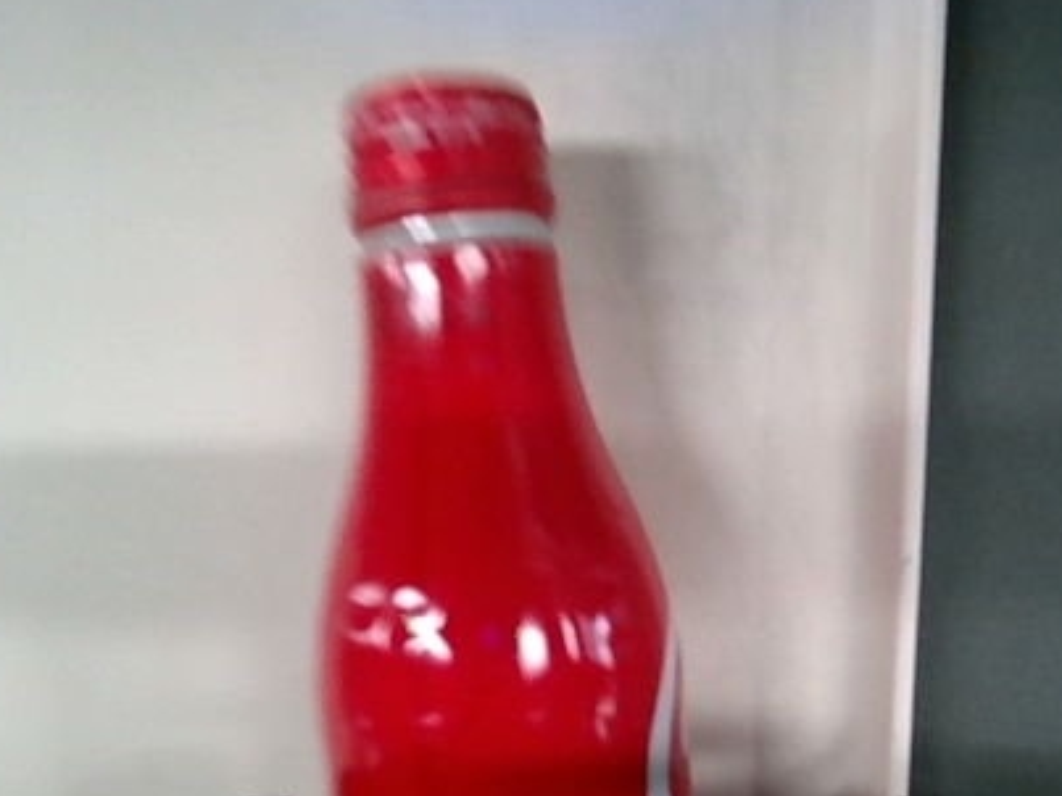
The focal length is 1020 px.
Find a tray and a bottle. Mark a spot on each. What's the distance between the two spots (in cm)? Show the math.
Tray: at (59, 233), depth: about 19.4 cm
Bottle: at (507, 631), depth: about 13.3 cm
Difference in the image plane: about 11.6 cm
Depth difference = 19.4 - 13.3 = 6.1 cm
Straight-line distance = sqrt(difference in the image plane^2 + depth difference^2) = sqrt(11.6^2 + 6.1^2) = 13.1 cm
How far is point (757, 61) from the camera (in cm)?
17.7
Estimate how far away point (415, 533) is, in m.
0.137
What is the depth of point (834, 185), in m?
0.178
